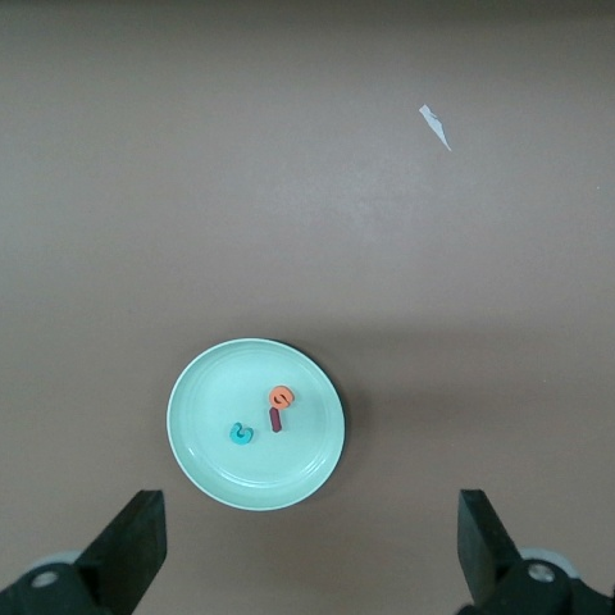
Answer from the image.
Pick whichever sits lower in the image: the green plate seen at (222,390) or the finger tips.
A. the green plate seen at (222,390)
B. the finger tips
B.
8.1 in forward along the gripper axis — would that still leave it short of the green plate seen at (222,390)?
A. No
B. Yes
B.
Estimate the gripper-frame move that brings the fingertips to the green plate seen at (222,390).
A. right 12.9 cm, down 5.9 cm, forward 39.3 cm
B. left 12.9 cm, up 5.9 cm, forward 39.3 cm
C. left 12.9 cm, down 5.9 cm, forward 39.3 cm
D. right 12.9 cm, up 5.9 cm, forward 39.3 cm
C.
